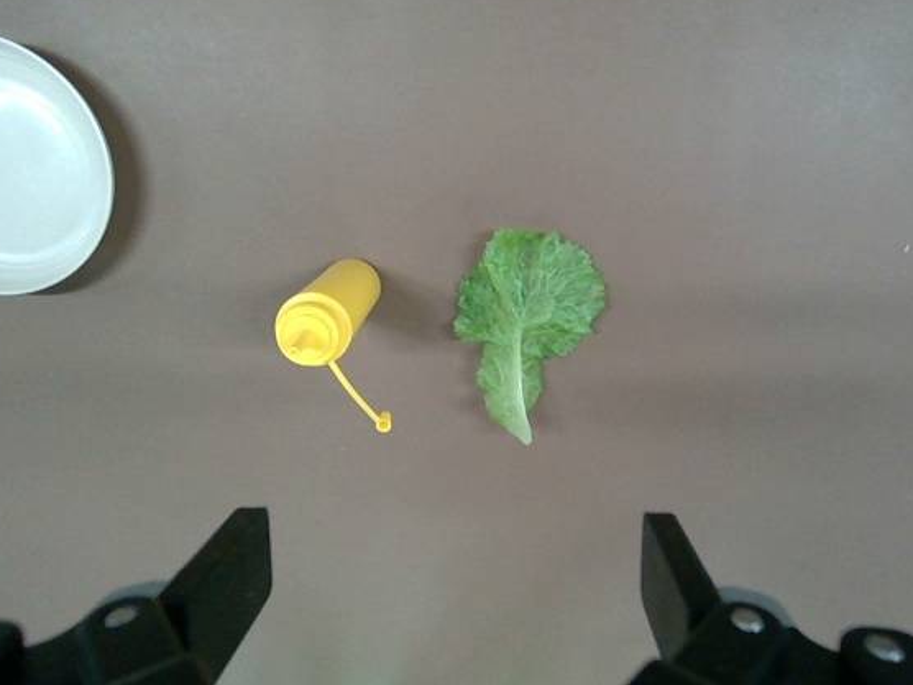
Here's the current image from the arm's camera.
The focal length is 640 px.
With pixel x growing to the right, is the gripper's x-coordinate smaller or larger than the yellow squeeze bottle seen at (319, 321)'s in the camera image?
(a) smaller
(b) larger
(b) larger
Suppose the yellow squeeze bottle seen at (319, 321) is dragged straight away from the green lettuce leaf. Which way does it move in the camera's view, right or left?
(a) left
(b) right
(a) left
